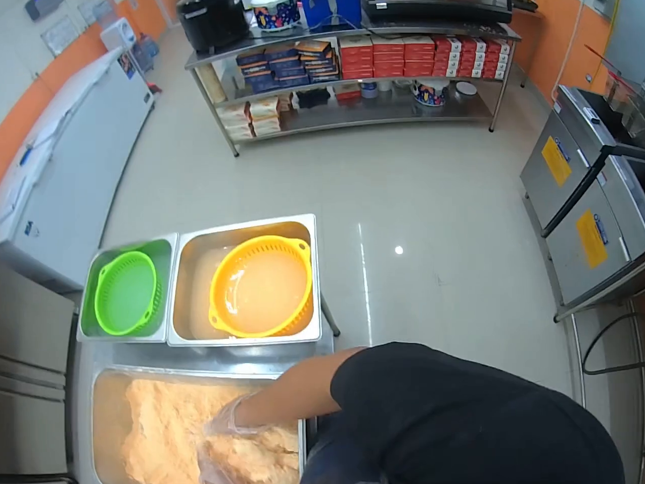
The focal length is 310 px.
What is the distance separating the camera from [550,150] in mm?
1227

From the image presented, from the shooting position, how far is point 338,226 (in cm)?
178.9

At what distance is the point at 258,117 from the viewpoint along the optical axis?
190.7cm

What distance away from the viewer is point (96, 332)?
2.009 feet

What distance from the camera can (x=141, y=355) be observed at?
1.987 ft

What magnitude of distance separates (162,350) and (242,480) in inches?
13.55

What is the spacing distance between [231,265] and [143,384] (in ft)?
1.24

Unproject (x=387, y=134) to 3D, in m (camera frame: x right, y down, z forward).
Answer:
(0.471, -0.778, 2.113)

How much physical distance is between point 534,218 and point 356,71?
138.7cm

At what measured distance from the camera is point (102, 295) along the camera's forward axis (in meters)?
0.63

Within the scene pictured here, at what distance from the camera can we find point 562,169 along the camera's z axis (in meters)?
1.16

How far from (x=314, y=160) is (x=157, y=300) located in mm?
1653

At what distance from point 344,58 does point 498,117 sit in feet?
3.96

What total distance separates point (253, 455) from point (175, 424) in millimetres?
258

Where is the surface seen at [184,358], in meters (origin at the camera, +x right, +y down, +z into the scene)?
(-0.310, 0.255, 0.609)

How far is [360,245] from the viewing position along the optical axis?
6.002ft

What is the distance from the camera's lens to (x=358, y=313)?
1.62m

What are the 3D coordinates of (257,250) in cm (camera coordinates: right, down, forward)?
(-13.8, 1.7, 65.3)
